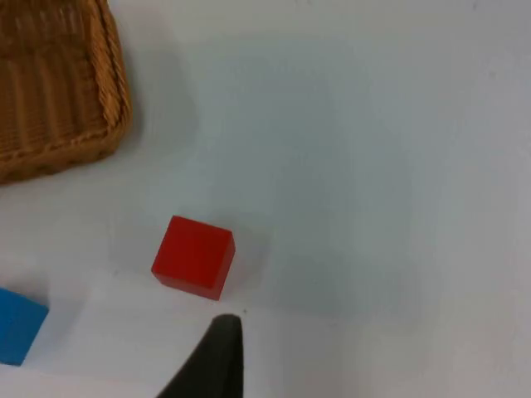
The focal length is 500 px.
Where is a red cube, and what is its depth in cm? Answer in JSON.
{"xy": [192, 256], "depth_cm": 38.2}
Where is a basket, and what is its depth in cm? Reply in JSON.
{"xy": [58, 83], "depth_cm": 48.8}
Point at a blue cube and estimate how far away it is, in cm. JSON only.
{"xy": [17, 326], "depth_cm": 37.3}
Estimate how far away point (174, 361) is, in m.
0.400
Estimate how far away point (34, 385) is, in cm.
39.3
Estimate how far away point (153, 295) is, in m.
0.420
